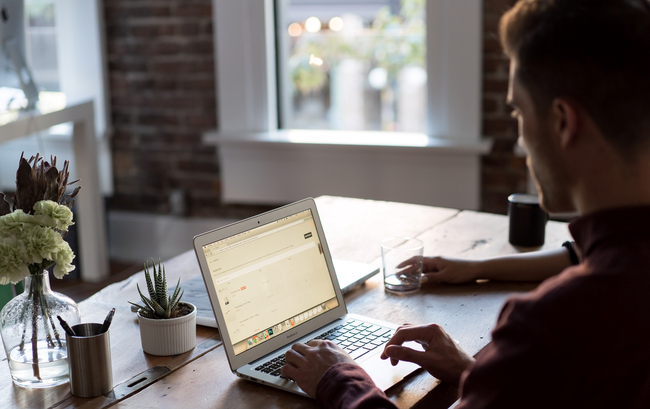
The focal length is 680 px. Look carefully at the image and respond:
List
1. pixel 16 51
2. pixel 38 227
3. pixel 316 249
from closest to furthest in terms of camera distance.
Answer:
pixel 38 227
pixel 316 249
pixel 16 51

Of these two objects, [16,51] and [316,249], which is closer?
[316,249]

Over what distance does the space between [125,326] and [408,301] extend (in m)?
0.60

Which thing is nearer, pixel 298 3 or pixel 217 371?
pixel 217 371

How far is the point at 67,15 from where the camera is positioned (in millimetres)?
3561

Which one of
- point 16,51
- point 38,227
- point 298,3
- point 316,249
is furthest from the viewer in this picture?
point 298,3

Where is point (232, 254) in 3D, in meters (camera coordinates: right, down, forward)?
(-0.16, 0.09, 1.19)

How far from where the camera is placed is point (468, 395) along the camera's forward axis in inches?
31.2

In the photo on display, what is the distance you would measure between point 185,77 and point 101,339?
8.68 ft

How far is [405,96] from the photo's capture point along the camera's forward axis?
334 centimetres

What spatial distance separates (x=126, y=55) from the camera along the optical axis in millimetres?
3616

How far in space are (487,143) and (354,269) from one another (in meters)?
1.61

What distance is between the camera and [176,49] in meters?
3.52

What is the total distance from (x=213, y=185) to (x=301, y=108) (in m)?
0.64

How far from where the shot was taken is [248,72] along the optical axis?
3362 mm

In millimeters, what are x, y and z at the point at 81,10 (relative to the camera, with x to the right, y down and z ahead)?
(-1266, -1006, 3514)

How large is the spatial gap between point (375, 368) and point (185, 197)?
2.69 metres

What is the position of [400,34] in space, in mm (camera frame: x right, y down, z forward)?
(358, -810, 3227)

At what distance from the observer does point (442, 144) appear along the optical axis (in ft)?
10.1

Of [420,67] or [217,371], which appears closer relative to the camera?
[217,371]

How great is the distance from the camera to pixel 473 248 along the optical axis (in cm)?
180

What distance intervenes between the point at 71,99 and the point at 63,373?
2.82m

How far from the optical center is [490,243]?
1850 mm
